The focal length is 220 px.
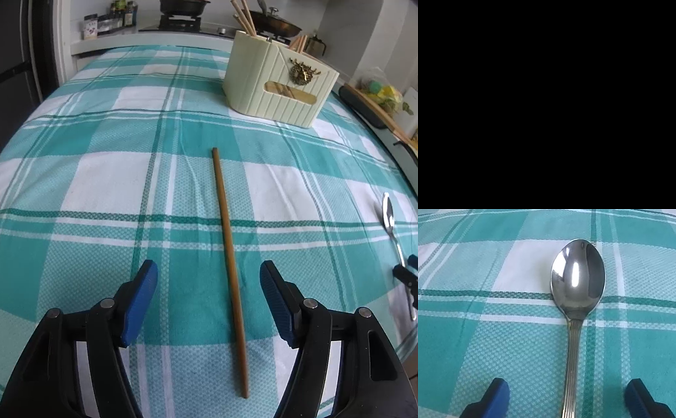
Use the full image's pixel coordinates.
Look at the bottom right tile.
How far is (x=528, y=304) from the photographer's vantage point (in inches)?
6.38

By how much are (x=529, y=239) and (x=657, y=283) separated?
0.130 m

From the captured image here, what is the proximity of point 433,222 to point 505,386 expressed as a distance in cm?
28.0

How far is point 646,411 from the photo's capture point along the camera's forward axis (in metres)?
0.080

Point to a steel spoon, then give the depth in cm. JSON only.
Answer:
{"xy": [572, 354], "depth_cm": 13.1}

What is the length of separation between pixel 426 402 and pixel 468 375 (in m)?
0.034

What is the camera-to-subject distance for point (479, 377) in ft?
0.417

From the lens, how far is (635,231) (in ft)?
0.727

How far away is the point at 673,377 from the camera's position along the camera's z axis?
0.116m

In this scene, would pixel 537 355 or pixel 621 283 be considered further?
pixel 621 283

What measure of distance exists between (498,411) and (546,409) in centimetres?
2.8

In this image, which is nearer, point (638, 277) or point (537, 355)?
point (537, 355)

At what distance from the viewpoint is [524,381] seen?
0.408ft

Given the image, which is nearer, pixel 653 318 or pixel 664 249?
pixel 653 318

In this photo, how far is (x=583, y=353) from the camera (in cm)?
13.3

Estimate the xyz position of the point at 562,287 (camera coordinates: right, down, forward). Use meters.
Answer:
(0.010, -0.018, 0.156)

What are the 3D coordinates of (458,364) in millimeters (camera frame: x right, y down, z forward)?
(-58, 32, 133)

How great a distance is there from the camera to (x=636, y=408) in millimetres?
91
